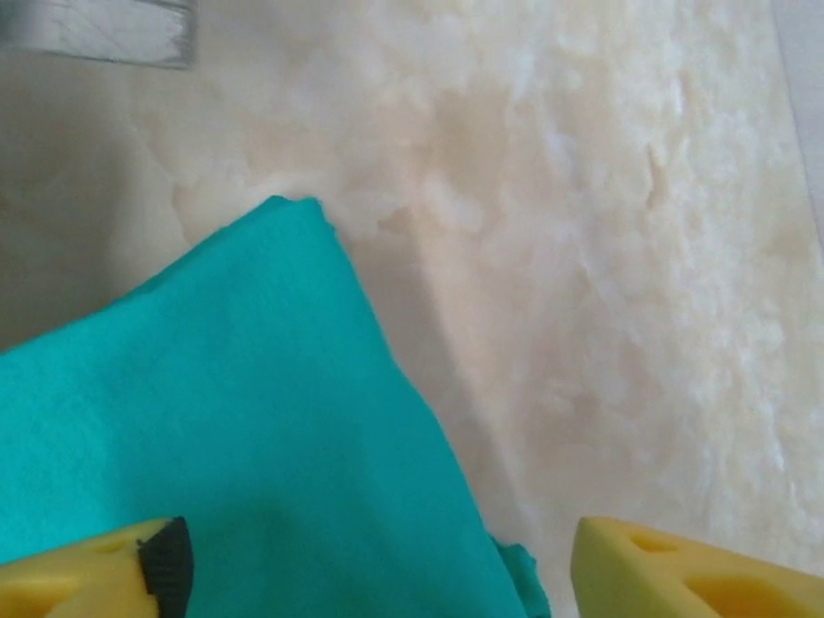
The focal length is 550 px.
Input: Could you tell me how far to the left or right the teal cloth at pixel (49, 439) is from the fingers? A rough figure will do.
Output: It's 8 cm to the left.
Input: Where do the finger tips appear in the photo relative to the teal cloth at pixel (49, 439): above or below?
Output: In the photo, the finger tips are below the teal cloth at pixel (49, 439).
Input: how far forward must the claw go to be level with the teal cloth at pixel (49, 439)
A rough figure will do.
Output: 3 cm more.
